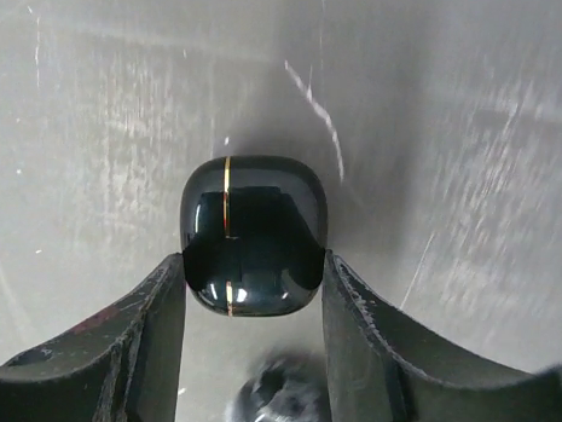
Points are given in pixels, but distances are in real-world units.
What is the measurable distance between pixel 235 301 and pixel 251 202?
0.032m

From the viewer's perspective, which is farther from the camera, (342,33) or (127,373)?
(342,33)

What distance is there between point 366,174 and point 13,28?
128 mm

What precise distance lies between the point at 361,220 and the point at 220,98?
0.060 meters

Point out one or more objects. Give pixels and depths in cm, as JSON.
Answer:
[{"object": "charging case", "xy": [251, 233], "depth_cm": 14.1}]

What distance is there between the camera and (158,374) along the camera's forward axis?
0.099m

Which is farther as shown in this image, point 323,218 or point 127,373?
point 323,218

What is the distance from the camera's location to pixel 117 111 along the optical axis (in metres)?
0.159

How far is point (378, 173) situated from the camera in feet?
0.483

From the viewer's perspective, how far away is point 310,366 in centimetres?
18.3

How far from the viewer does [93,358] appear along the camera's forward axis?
7.0 centimetres

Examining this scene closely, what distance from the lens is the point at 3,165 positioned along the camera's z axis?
18.0 centimetres

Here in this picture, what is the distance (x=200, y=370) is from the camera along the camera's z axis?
7.78 inches

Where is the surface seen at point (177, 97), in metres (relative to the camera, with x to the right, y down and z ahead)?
(-0.034, -0.037, 0.153)

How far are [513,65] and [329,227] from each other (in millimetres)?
72

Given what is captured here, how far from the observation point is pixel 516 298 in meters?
0.153

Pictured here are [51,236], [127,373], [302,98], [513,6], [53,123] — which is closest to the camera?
[127,373]

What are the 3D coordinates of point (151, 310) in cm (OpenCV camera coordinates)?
(-2.7, 2.0, 9.7)
